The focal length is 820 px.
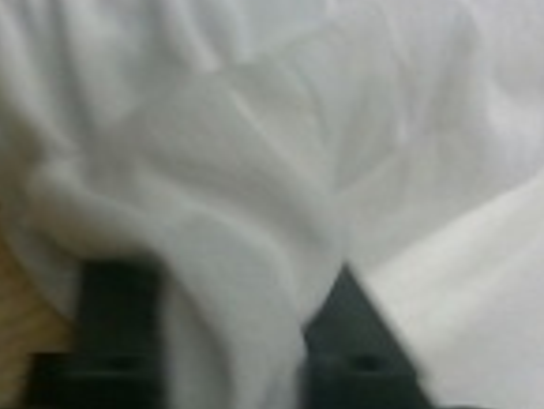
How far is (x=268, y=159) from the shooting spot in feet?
0.30

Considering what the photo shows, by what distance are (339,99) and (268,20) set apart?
0.01 metres

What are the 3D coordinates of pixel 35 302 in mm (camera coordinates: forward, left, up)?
(97, 29, -12)

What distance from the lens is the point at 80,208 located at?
0.09 metres

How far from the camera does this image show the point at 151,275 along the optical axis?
8.8cm

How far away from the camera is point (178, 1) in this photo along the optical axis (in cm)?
9.4

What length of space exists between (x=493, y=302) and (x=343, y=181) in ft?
0.10

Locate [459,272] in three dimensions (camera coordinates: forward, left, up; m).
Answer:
(0.120, -0.026, -0.010)

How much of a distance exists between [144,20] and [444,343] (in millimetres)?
57

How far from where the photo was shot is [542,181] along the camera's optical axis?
13.7cm

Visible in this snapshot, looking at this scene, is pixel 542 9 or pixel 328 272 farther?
pixel 542 9

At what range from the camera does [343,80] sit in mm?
102

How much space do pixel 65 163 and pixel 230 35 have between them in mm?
24

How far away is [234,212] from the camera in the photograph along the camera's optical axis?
9.1cm

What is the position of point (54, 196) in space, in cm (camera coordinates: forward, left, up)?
(9.0, 2.5, 0.1)

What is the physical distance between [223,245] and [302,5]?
3.1cm

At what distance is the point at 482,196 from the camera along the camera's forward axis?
0.13 meters

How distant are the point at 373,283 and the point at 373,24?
3.3cm

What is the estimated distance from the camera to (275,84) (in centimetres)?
9.7
